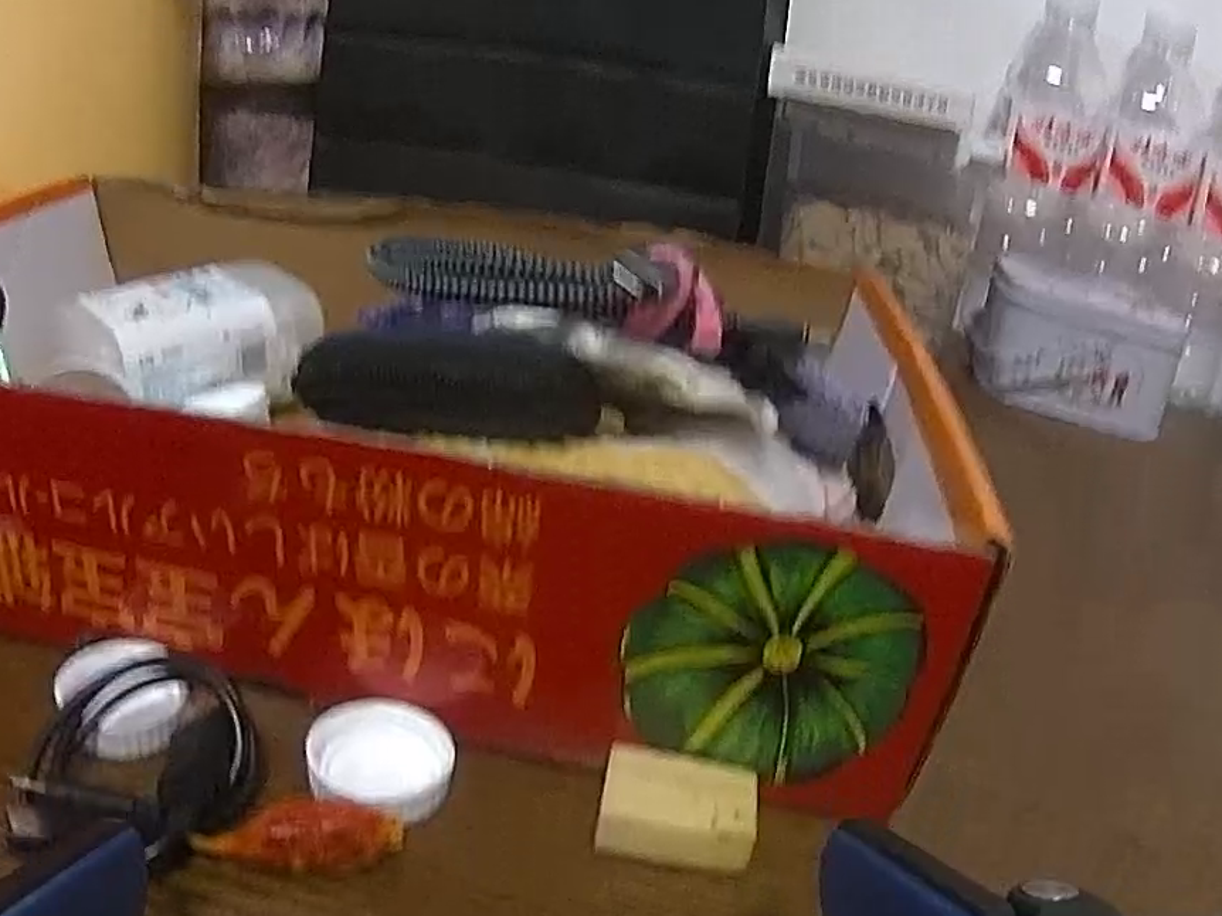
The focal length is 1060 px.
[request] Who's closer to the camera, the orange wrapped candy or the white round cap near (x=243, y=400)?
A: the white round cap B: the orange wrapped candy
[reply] B
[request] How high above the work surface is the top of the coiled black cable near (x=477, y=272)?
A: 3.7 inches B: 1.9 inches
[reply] A
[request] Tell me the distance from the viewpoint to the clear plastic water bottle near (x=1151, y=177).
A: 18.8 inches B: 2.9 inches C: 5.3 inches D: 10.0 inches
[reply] A
